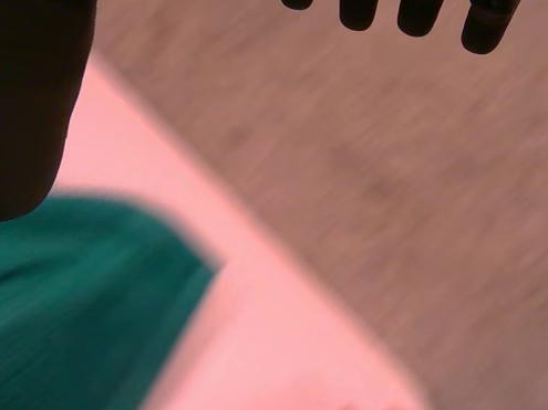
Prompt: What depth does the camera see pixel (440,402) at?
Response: Approx. 58.4 cm

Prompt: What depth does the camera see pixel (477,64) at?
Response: Approx. 49.8 cm

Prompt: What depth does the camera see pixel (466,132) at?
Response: Approx. 51.5 cm

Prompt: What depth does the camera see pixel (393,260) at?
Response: Approx. 56.5 cm

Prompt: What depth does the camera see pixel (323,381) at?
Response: Approx. 44.1 cm

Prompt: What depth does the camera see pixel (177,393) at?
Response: Approx. 30.9 cm

